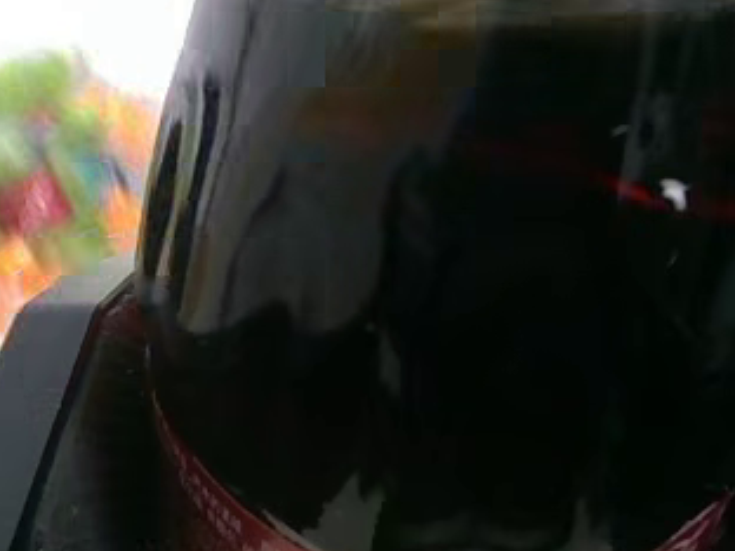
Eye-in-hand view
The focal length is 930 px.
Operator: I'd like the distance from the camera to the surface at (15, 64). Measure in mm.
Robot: 546 mm
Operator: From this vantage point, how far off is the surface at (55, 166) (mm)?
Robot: 503 mm
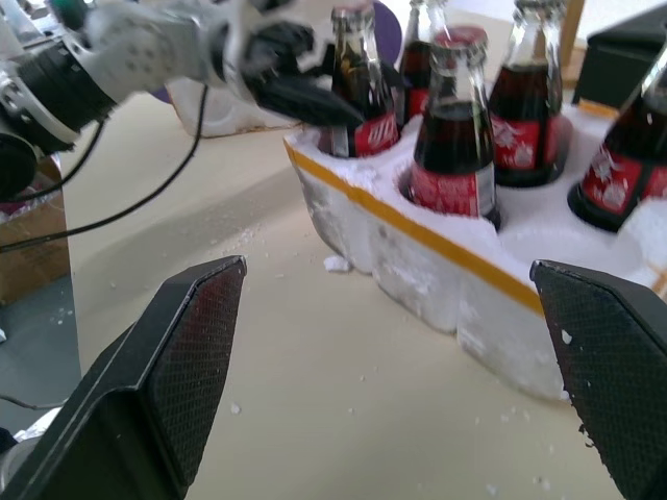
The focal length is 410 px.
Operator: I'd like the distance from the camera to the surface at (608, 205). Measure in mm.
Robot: 236 mm
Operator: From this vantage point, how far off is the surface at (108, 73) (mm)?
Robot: 294 mm
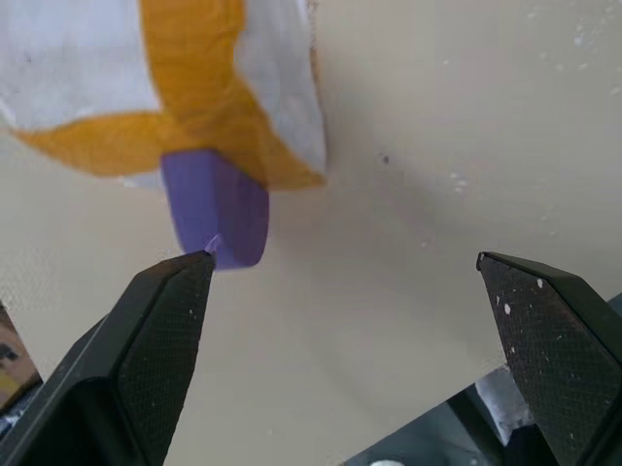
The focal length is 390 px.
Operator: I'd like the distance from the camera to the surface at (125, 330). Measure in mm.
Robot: 63 mm
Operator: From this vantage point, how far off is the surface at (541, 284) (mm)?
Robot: 76 mm
